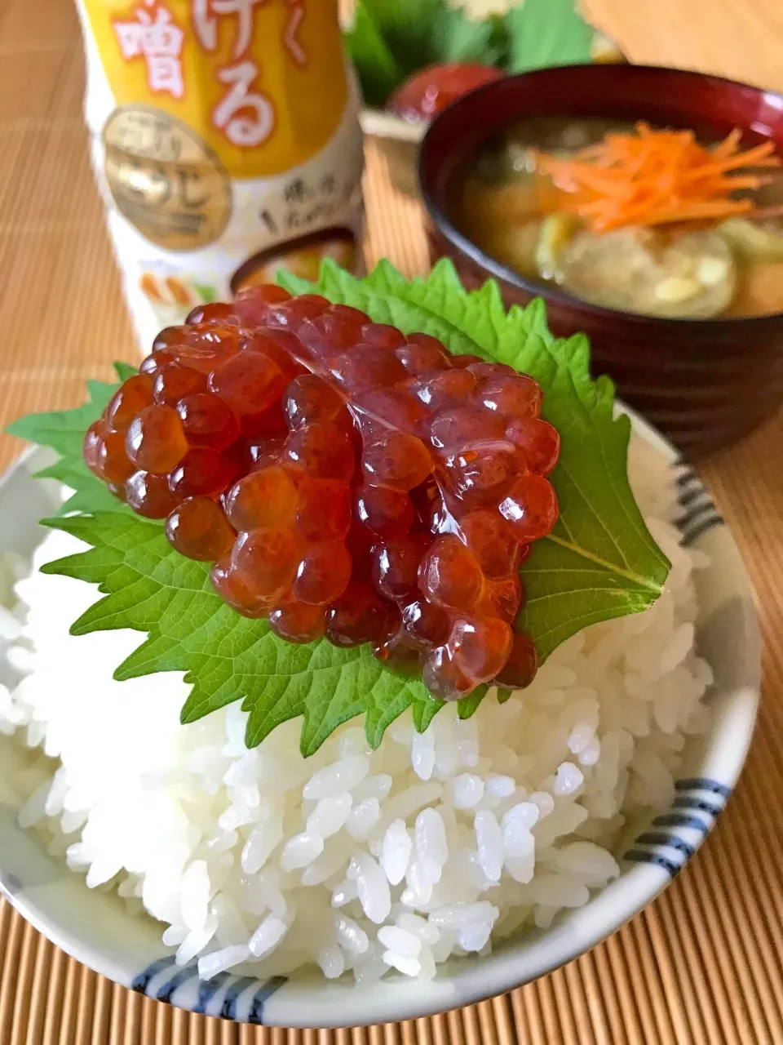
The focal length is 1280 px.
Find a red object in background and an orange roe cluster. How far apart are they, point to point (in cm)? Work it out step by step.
Red object in background: pixel (439, 88), depth ≈ 29.7 cm
Orange roe cluster: pixel (343, 482), depth ≈ 15.5 cm
Offset across the image ≈ 9.8 cm
Depth offset = 29.7 - 15.5 = 14.2 cm
Total distance = sqrt(offset across the image^2 + depth offset^2) = sqrt(9.8^2 + 14.2^2) = 17.3 cm
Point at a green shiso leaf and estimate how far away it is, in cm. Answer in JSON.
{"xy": [319, 670], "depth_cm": 16.5}
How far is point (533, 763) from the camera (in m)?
0.171
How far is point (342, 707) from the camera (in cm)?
16.2
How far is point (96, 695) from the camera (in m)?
0.180
